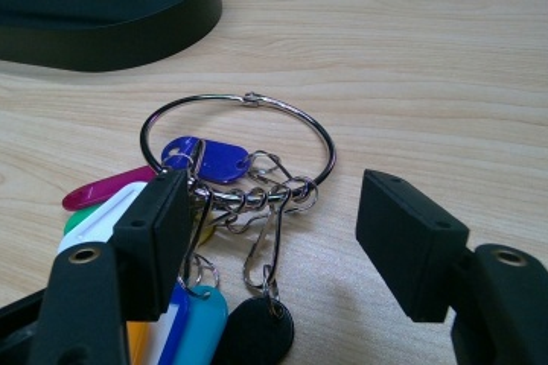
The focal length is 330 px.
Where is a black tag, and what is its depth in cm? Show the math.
Pixel: (256, 342)
Opposite edges: (224, 330), (293, 330)
Size in pixels = 293 - 224 = 69 px
True size ≈ 2.2 cm
Distance from the camera = focal length * true size / size in pixels = 330 * 2.2 / 69 = 10.5 cm
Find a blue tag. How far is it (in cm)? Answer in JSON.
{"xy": [224, 166], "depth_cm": 15.0}
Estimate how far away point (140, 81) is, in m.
0.212
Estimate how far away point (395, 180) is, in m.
0.091
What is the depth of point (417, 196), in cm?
8.1
